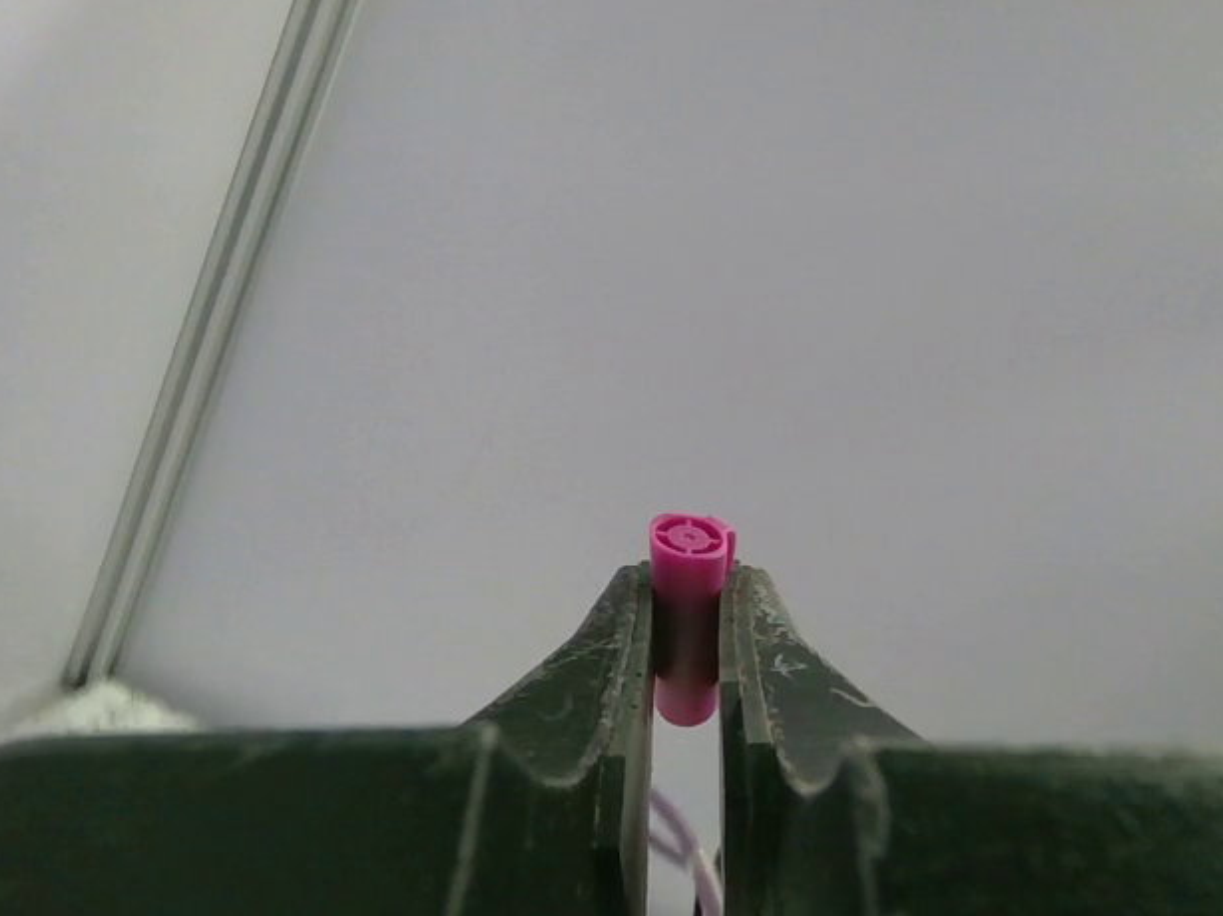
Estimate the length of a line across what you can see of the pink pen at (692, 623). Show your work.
Real size ~ 3.3 cm
Edges: (692, 516), (692, 725)
Apparent size = 725 - 516 = 209 px
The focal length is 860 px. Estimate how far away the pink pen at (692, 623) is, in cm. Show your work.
Depth = focal length * real size / apparent size = 860 * 3.3 / 209 = 13.6 cm
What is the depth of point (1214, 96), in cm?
63.5
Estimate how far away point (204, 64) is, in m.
0.594
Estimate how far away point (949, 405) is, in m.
0.694
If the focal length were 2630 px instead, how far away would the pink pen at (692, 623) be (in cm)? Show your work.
Depth = focal length * real size / apparent size = 2630 * 3.3 / 209 = 41.5 cm
